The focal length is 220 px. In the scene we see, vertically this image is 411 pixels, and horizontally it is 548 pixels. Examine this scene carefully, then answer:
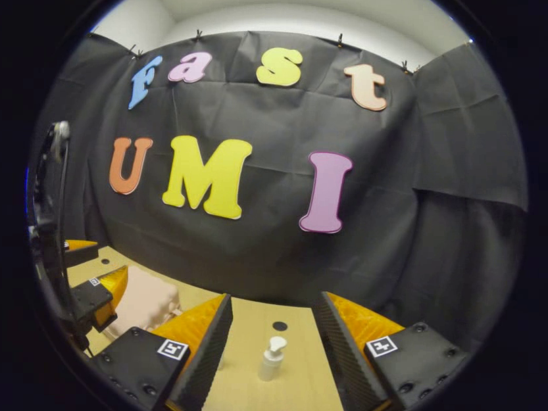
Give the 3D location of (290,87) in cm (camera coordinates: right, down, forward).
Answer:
(6.4, -53.1, 73.4)

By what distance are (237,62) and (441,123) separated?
913mm

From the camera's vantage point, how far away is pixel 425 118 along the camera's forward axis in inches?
28.86

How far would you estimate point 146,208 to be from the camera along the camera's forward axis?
826 mm

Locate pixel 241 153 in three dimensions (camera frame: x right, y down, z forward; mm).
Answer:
(-114, -213, 751)

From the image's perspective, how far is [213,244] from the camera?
2.530ft

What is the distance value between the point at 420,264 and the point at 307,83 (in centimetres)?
96.1

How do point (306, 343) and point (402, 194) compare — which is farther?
point (402, 194)

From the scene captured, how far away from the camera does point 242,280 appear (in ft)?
2.641

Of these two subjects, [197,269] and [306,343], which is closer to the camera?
[306,343]

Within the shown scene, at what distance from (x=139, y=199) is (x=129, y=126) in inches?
17.32

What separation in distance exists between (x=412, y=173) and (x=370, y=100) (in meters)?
0.386

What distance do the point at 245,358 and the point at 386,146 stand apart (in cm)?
97.6

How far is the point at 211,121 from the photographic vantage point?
0.763 meters

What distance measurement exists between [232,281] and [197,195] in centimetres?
40.9

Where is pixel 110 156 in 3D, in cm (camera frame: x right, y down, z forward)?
(-84.2, -30.9, 85.8)

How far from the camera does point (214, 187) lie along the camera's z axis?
0.764 metres

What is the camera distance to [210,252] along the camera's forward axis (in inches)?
30.82

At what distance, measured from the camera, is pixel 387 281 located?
0.801 m

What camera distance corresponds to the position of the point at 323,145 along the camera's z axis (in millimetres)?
735
